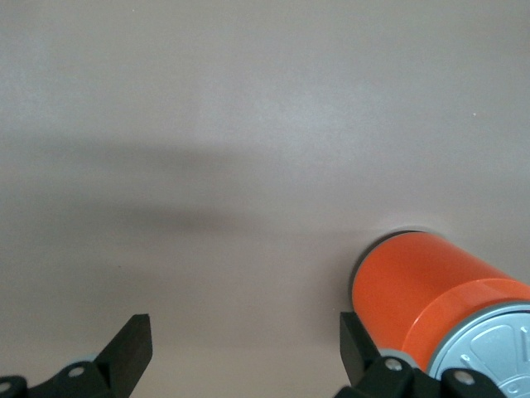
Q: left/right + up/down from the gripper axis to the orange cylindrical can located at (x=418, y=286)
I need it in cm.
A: 18.1cm to the right, then 5.7cm down
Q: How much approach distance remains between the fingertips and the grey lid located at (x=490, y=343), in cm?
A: 11.8cm
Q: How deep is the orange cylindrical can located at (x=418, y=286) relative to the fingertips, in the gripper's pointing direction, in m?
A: 0.182m
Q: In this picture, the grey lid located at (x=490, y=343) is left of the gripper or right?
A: Right
